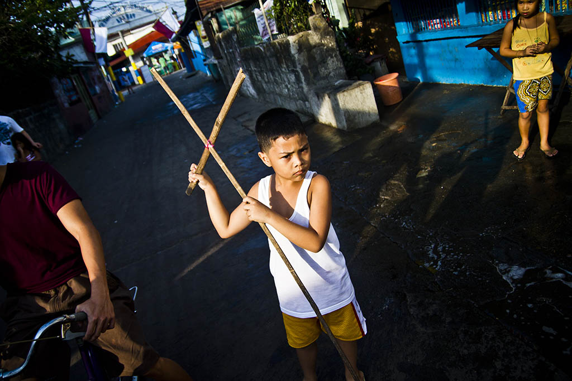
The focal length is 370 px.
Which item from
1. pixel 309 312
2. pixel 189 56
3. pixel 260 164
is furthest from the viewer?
pixel 189 56

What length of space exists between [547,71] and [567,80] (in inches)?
35.4

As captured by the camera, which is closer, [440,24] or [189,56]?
[440,24]

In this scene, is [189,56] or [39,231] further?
[189,56]

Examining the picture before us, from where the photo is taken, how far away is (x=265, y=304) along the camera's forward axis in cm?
305

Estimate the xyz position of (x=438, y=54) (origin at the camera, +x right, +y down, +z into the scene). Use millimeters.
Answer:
(2953, -2635, 7137)

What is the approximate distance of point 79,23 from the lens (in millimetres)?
21266

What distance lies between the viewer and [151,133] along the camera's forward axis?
1183 centimetres

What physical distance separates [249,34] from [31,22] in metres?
5.98

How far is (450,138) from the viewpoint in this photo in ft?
16.0

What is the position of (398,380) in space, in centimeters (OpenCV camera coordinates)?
(64, 109, 211)

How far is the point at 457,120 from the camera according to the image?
5.34 m

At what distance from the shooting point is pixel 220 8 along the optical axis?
14.0 m

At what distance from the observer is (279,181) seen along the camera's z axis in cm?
196

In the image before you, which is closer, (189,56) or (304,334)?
(304,334)

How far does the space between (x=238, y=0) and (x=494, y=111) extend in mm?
9940

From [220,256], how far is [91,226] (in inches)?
80.9

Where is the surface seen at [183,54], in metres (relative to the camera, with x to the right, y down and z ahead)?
(-11.11, -14.78, 40.03)

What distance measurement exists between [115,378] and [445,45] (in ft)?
23.5

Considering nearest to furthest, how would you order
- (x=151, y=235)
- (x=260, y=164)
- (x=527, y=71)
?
1. (x=527, y=71)
2. (x=151, y=235)
3. (x=260, y=164)

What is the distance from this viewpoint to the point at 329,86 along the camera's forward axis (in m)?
6.86

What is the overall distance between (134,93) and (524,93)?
105 ft

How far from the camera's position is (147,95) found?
25.4 meters
